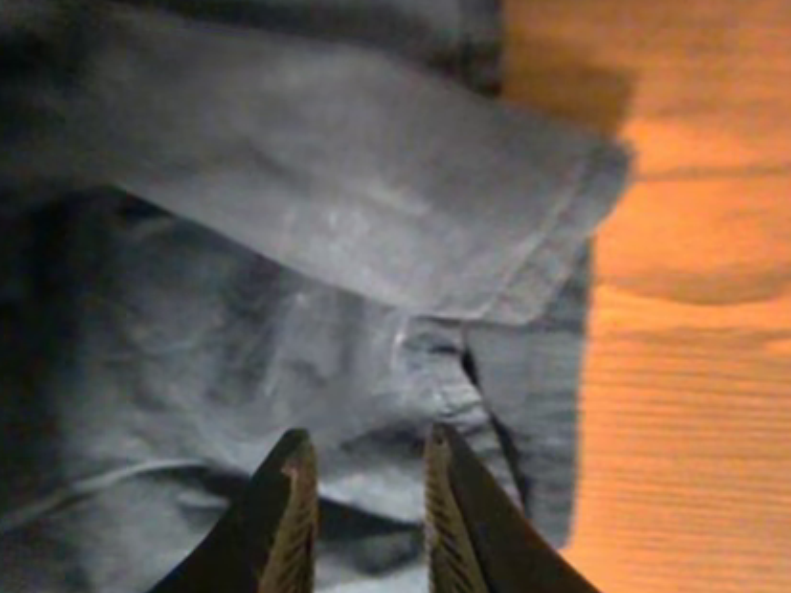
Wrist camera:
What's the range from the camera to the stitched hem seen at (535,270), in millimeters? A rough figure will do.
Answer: 178
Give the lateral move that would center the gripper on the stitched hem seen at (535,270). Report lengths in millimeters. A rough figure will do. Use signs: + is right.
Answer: +48
